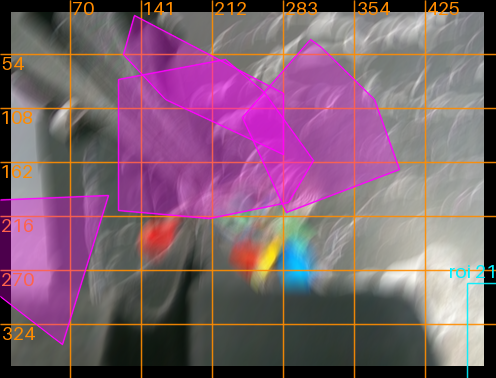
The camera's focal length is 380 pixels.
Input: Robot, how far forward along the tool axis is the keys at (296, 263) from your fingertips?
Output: about 2.0 inches
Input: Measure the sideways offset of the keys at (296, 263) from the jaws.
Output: 2.5 inches right
